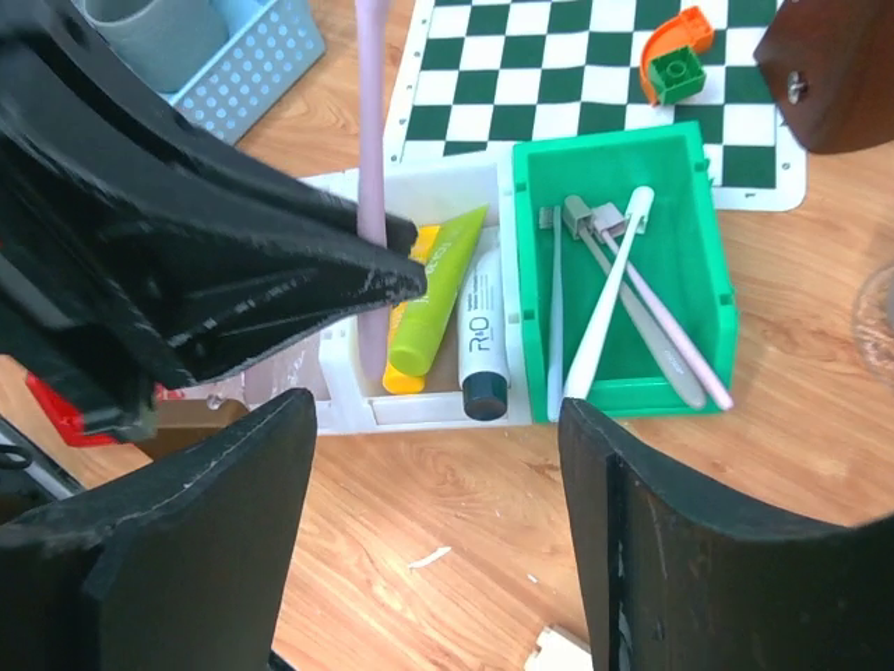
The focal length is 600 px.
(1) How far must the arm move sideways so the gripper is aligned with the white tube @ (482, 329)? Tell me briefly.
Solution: 2.1 cm to the right, approximately.
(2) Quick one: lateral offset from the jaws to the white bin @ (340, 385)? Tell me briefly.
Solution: From here, 7.2 cm to the left.
